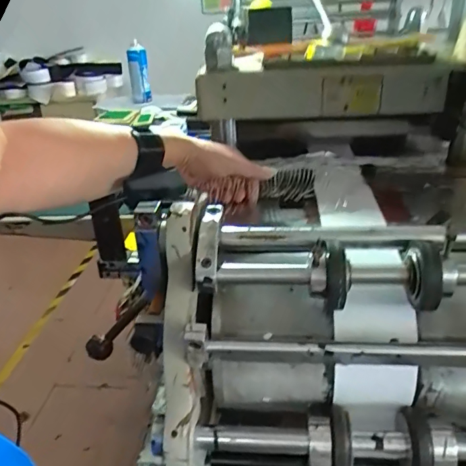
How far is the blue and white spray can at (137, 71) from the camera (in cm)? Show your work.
Opposite edges: (134, 39), (142, 103)
Physical size: about 23.0 cm
Size in pixels = sqrt((142 - 134)^2 + (103 - 39)^2) = 64 px
Focal length: about 450 px
Depth = focal length * physical size / size in pixels = 450 * 23.0 / 64 = 161.7 cm
